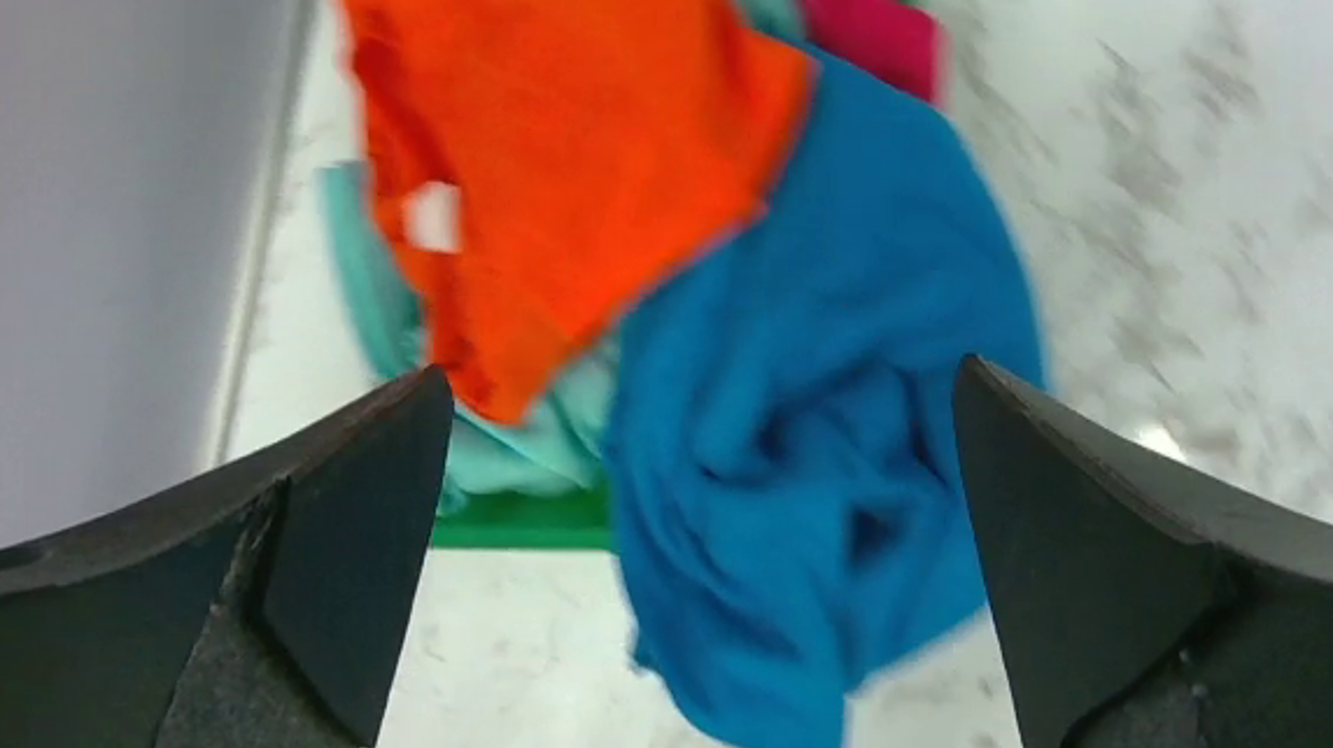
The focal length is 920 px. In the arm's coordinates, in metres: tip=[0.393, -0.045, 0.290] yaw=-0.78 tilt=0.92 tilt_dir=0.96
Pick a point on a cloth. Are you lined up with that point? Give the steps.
Cloth: at (795, 544)
Spot straight below the gripper: (802, 341)
Gap right in the image ~ -0.002 m
Gap up in the image ~ -0.064 m
Image right, in the arm's axes = (cos(yaw), sin(yaw)) = (cos(-0.78), sin(-0.78)) = (0.711, -0.703)
Image up, in the arm's axes = (-sin(yaw), cos(yaw)) = (0.703, 0.711)
Move = gap right * image right + gap up * image up = -0.002 * (0.711, -0.703) + (-0.064) * (0.703, 0.711) = (-0.046, -0.044) m
Goal = tip + move = (0.393, -0.045) + (-0.046, -0.044) = (0.347, -0.089) m
Length of the move = sqrt((-0.046)**2 + (-0.044)**2) = 0.064 m
Lined up (within 0.02 m)? 0.064 >= 0.02, so no
